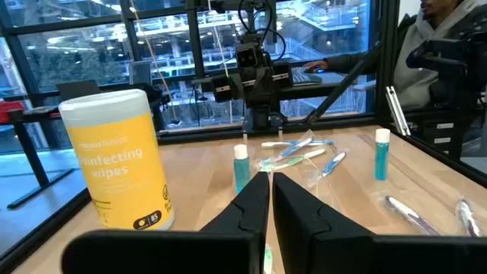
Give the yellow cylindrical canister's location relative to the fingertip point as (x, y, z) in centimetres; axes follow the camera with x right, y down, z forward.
-17.6, -4.5, 18.5
